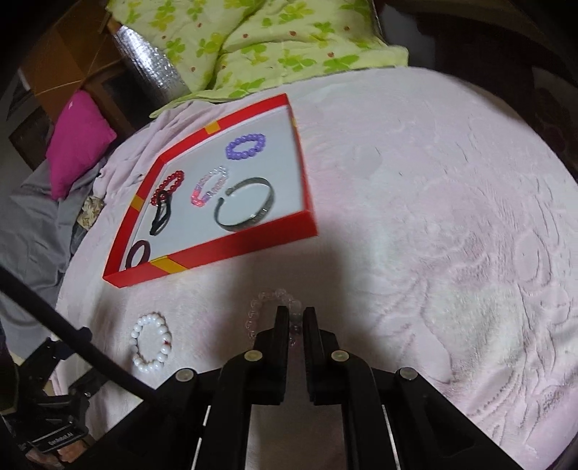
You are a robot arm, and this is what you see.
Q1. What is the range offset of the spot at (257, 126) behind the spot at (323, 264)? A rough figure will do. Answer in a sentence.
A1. The gap is 0.14 metres.

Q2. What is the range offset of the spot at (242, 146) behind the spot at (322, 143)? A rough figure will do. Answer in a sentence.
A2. The gap is 0.04 metres.

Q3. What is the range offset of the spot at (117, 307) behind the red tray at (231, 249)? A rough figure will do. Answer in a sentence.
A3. The gap is 0.05 metres.

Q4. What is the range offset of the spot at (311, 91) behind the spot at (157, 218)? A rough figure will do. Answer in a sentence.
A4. The gap is 0.09 metres.

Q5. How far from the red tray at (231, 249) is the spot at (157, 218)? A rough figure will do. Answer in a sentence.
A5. They're about 0.16 metres apart.

